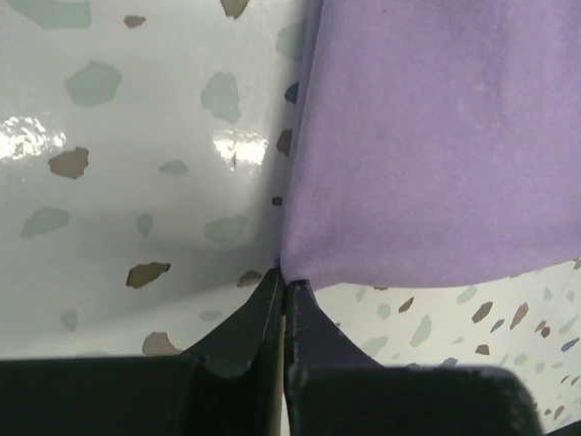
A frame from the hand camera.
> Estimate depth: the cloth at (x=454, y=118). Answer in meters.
0.151 m
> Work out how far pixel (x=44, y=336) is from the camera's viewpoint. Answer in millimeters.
135 mm
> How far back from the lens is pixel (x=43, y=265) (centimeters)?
12.4 cm
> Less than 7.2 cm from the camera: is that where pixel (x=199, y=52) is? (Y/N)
N
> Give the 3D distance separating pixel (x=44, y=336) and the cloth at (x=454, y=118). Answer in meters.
0.167 m
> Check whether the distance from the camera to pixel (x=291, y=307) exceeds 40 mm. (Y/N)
Y
